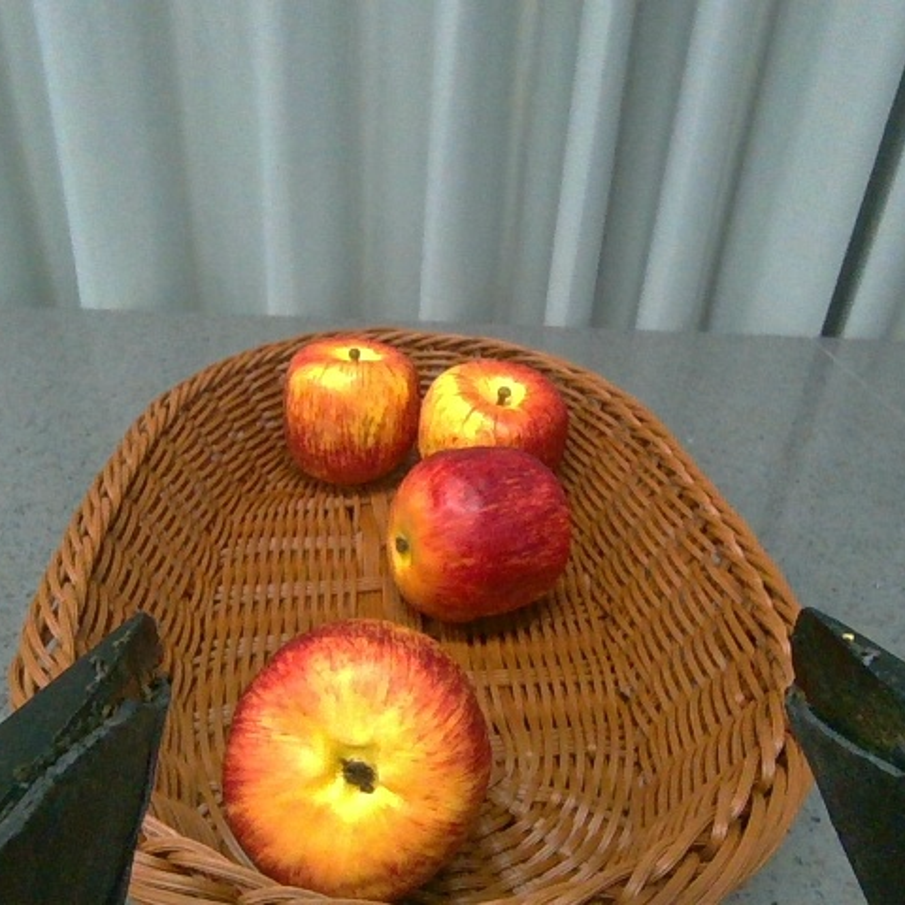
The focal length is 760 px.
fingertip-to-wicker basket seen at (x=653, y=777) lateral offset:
Right by 2.9 inches.
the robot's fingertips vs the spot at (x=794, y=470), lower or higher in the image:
Lower.
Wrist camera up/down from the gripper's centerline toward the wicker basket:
Down.
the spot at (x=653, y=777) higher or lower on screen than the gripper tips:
Lower.
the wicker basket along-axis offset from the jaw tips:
3.0 inches.
